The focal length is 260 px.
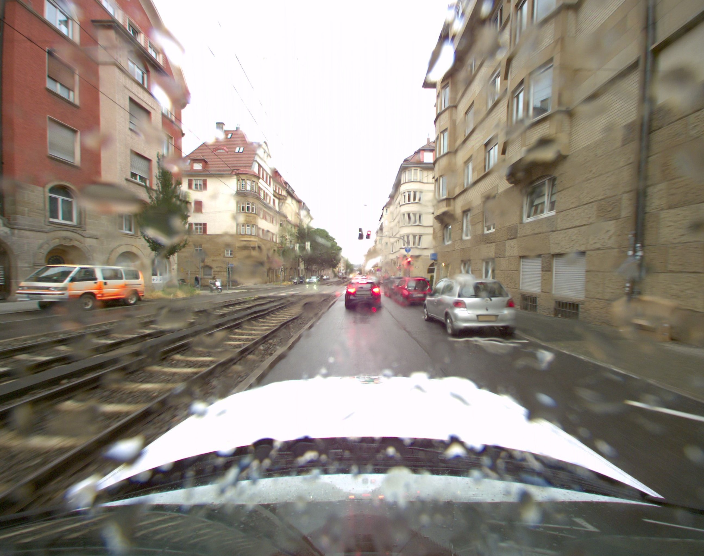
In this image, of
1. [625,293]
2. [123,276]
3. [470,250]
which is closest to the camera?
[625,293]

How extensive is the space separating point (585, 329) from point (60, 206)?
24.2 metres

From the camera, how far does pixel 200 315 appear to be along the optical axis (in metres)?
10.9

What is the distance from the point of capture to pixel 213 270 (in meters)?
39.5

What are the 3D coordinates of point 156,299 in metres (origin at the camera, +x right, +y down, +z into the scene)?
(-11.74, 1.33, 15.45)

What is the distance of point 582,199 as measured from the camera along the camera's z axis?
26.4 feet

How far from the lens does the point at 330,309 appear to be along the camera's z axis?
1255 cm

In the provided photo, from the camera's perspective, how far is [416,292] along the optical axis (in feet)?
45.8

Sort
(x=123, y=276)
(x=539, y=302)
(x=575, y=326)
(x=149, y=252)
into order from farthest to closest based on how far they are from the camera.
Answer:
(x=149, y=252), (x=123, y=276), (x=539, y=302), (x=575, y=326)

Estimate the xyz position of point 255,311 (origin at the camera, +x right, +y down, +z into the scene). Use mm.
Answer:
(-4330, 1476, 11222)

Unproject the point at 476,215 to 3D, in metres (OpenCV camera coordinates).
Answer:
(6.94, -3.52, 15.28)

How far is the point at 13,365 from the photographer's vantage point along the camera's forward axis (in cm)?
485

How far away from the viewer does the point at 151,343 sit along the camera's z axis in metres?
5.76

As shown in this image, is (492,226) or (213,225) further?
(213,225)

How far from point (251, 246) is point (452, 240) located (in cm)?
3058

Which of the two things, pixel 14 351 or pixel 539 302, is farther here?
pixel 539 302

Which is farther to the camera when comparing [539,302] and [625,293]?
[539,302]

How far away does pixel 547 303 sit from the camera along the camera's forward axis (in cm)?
950

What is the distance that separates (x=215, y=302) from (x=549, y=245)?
15222 millimetres

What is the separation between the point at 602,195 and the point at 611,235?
1.18m

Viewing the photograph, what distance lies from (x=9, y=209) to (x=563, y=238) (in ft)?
77.5

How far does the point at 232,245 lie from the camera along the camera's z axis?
3959 centimetres

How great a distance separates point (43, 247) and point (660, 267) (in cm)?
2417
